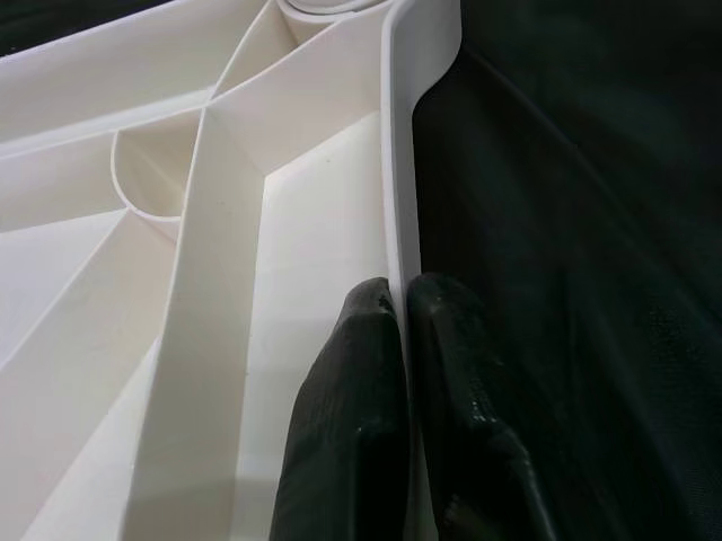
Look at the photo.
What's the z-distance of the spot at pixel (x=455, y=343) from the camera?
I'd estimate 0.067m.
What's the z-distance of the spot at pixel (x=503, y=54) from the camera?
I'd estimate 0.151m.
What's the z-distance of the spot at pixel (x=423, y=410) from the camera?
I'd estimate 0.073m.
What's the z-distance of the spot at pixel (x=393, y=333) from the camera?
I'd estimate 0.071m.
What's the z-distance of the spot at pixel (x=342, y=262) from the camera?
I'd estimate 0.137m.
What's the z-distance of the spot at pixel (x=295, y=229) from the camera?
I'd estimate 0.151m.
